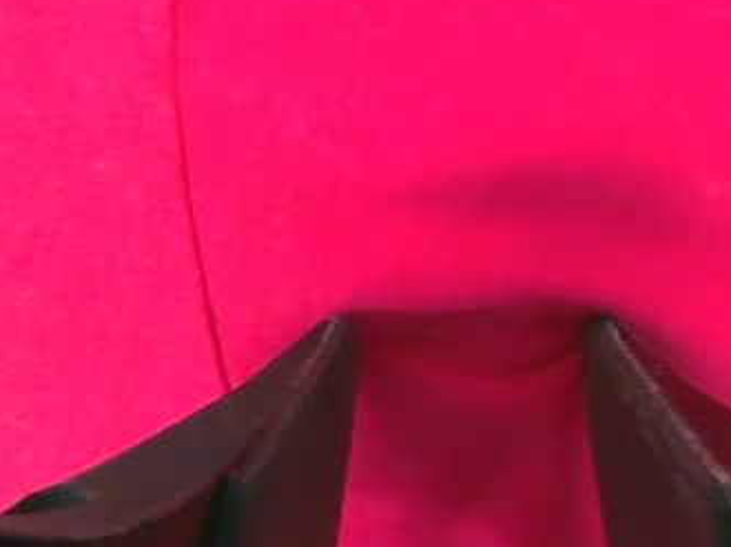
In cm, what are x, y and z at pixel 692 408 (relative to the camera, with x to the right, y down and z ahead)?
(3.7, 1.6, 9.7)

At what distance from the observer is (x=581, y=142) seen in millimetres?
128

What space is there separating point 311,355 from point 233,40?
5.0 cm

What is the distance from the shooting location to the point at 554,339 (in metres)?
0.142

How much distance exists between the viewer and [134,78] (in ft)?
0.453

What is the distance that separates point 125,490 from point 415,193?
0.229ft

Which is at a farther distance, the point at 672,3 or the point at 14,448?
the point at 14,448

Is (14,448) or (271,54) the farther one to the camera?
(14,448)

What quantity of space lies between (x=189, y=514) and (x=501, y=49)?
0.084 m

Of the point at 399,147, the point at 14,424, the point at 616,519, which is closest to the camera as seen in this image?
the point at 616,519

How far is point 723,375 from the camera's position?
14.0 centimetres

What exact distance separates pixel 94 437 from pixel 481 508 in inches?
2.70

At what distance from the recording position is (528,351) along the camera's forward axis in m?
0.143

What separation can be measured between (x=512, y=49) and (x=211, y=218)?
5.5cm

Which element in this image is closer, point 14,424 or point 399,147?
point 399,147

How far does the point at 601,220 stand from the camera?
0.435 ft

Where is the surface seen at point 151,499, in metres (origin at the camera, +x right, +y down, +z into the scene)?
(-0.018, 0.019, 0.076)

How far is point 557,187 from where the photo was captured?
13.1cm

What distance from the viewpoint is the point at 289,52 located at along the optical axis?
0.439 feet

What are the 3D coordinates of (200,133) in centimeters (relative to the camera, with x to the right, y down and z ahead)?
(-2.6, -2.2, 14.0)

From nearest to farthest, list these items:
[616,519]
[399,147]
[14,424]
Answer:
[616,519], [399,147], [14,424]

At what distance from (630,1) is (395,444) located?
0.274 feet

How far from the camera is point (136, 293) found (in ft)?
0.488
